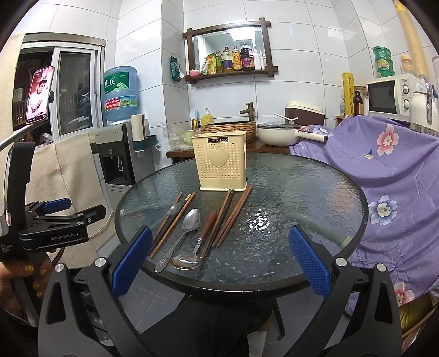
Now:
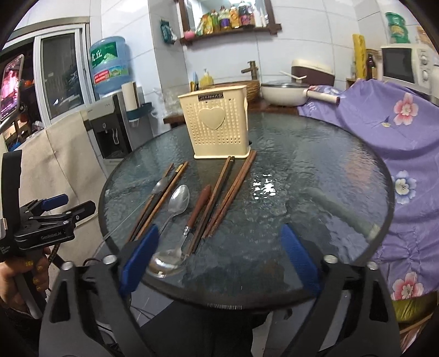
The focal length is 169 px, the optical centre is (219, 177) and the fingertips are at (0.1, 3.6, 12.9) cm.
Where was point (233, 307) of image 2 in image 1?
[240, 292]
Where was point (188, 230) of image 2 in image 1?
[201, 241]
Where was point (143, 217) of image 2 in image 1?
[161, 232]
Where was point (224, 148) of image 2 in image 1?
[226, 182]
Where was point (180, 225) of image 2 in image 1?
[192, 239]
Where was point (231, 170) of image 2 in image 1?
[232, 200]
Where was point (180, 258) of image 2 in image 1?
[196, 258]
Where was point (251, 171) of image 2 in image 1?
[248, 201]
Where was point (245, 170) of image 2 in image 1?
[243, 200]
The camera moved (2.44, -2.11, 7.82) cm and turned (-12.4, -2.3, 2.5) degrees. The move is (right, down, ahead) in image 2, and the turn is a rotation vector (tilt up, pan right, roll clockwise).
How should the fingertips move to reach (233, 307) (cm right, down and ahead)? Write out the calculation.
In image 1: (240, 292)
Lens distortion: too large to triangulate
Depth by eye ≈ 12.5 cm
Right of the camera ≈ 1.4 cm
Down from the camera ≈ 12.4 cm
Offset = (right, down, depth) - fingertips = (1.4, 12.4, 12.5) - (0.1, 3.6, 12.9) = (1.3, 8.8, -0.4) cm
Would the fingertips close on that exact spot? no
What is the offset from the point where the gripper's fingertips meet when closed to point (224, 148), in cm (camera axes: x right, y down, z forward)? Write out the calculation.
In image 1: (226, 182)
Lens distortion: small
With the camera's turn undone = (226, 182) rotated by (12.4, 2.3, -2.5) degrees = (232, 145)
Parallax in x = 232 - 224 = 8 px, too small to triangulate
Depth by eye ≈ 37.4 cm
Right of the camera = (x - centre x) × depth / focal length = (224 - 219) × 37.4 / 169 = 1.1 cm
Down from the camera = (y - centre y) × depth / focal length = (148 - 177) × 37.4 / 169 = -6.4 cm
Offset = (right, down, depth) - fingertips = (1.1, -6.4, 37.4) - (0.1, 3.6, 12.9) = (1.0, -10.0, 24.5) cm
Would the fingertips close on that exact spot? no
